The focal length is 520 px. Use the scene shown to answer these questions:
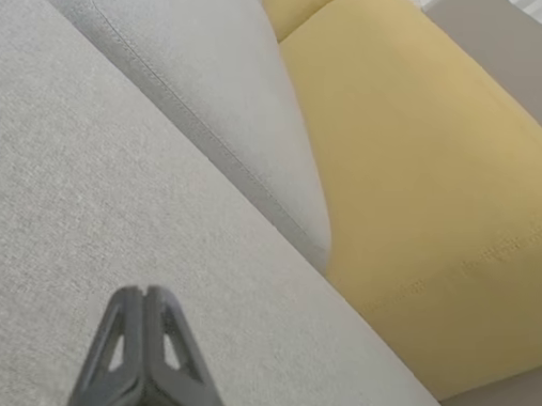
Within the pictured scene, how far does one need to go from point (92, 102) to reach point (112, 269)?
0.139 meters

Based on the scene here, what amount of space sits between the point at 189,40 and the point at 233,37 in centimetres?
20.7

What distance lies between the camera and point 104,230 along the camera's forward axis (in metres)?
0.261

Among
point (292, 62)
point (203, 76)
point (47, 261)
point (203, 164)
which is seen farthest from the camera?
point (292, 62)

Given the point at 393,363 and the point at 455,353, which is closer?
the point at 393,363

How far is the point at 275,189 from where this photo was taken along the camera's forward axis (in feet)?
2.444

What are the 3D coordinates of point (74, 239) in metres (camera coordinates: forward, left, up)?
(0.237, 0.093, -0.017)

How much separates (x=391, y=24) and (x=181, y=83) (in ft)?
2.894

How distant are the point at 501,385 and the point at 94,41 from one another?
2.771 feet

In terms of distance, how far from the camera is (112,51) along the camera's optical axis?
0.588m

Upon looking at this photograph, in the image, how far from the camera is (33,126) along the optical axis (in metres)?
0.260

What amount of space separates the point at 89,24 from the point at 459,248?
0.579 metres

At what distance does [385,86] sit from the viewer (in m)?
1.186

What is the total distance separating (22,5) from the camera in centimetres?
34.3

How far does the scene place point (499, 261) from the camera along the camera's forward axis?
792 mm

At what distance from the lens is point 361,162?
1.048 m

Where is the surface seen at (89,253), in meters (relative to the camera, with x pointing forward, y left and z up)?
(0.241, 0.087, -0.024)

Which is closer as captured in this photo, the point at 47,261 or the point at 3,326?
the point at 3,326

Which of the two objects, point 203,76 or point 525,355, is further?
point 525,355

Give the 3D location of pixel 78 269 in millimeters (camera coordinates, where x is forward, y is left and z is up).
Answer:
(228, 88, -30)

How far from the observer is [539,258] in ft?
2.588

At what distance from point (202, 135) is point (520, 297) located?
0.503 metres

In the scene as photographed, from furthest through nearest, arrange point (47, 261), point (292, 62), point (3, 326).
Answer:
point (292, 62)
point (47, 261)
point (3, 326)
